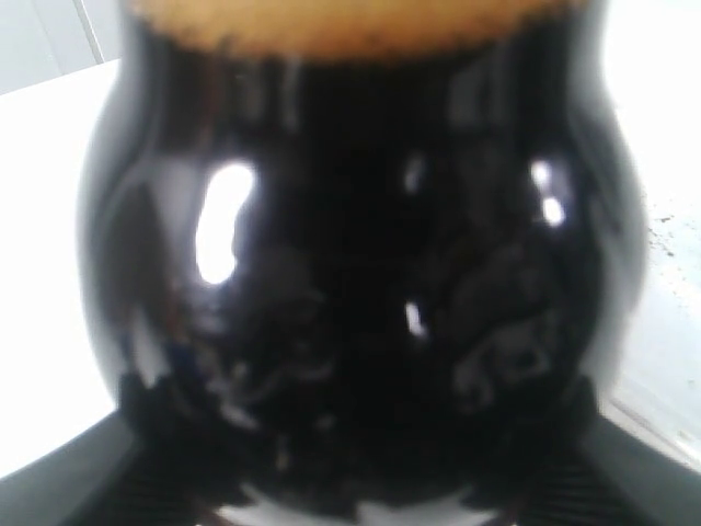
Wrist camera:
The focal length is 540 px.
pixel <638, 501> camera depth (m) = 0.063
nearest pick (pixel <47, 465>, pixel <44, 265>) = pixel <47, 465>
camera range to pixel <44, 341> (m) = 0.262
